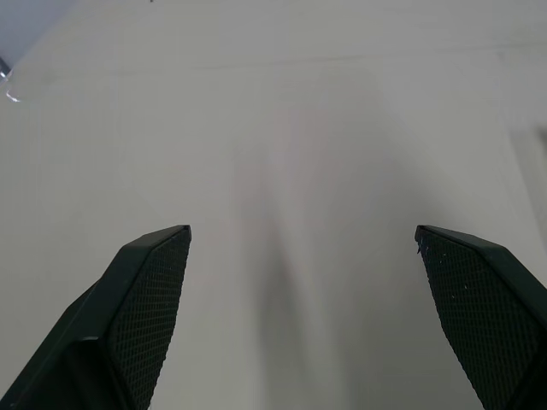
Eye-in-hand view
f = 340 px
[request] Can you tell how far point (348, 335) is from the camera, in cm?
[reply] 14.8 cm.
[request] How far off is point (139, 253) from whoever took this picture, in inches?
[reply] 2.8 in.
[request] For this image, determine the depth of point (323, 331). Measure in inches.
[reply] 6.0 in.
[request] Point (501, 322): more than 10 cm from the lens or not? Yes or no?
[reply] No.
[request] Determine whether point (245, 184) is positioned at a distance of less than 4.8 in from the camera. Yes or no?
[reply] No.
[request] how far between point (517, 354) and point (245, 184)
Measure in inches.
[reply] 6.2 in.
